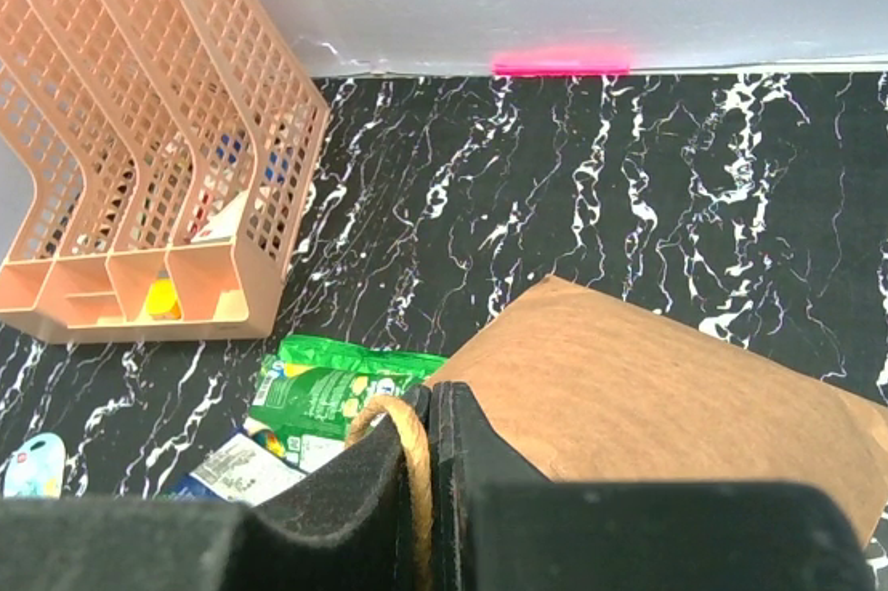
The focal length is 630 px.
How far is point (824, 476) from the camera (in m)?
0.303
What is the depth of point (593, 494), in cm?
3.4
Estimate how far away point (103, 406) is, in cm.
69.2
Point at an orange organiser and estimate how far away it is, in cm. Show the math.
Pixel: (197, 146)
Edge pixels: (5, 138), (323, 130)
Span in the image = √((323 − 5)² + (138 − 130)²) = 318 px
Physical span ≈ 36.2 cm
Depth = focal length × physical span / span in the image = 630 × 36.2 / 318 = 71.7 cm
